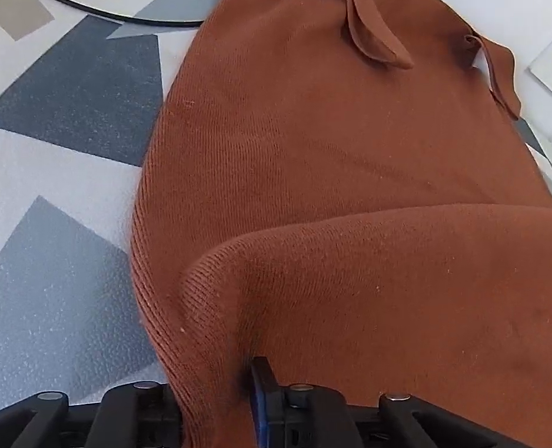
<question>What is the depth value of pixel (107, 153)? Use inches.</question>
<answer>About 8.3 in</answer>
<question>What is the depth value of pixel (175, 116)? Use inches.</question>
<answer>About 9.2 in</answer>
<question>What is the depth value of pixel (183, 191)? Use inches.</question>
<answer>About 8.0 in</answer>
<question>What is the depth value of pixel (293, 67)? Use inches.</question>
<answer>About 12.2 in</answer>
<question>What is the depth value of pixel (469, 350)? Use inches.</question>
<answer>About 9.2 in</answer>
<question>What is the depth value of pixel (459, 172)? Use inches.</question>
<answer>About 13.9 in</answer>
